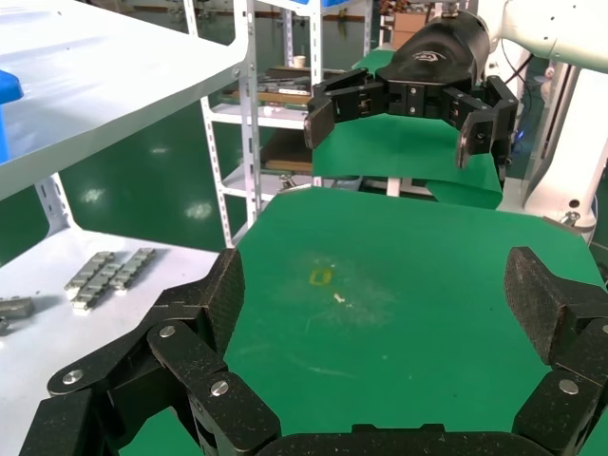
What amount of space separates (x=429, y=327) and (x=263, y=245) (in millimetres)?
309

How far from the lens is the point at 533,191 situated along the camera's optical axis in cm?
189.7

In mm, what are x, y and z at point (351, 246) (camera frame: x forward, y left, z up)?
(709, -84, -32)

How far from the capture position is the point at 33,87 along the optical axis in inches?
18.95

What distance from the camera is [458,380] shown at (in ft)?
1.58

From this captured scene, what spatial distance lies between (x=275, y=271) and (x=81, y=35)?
17.36 inches

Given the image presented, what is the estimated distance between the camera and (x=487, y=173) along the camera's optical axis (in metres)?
1.36

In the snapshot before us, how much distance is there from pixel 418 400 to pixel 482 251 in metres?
0.34

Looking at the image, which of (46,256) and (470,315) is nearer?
(470,315)

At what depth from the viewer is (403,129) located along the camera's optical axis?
1377 mm

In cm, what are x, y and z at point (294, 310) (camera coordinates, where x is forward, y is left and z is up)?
(58.5, 1.3, -11.6)

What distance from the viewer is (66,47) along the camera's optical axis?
0.58 meters

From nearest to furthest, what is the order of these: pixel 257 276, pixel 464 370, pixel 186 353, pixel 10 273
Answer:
pixel 186 353, pixel 464 370, pixel 257 276, pixel 10 273

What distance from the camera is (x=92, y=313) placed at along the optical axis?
0.75 meters

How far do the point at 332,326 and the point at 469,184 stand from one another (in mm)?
1050

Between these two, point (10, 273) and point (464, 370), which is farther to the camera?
point (10, 273)

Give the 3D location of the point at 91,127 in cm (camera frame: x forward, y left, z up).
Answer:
(38.5, 18.7, 8.9)

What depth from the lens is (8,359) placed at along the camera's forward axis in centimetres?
66.0

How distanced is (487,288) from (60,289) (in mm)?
752

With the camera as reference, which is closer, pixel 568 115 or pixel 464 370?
pixel 464 370

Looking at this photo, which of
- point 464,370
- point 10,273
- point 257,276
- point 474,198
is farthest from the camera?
point 474,198

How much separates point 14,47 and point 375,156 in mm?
1096

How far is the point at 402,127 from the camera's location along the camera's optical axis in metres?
1.37
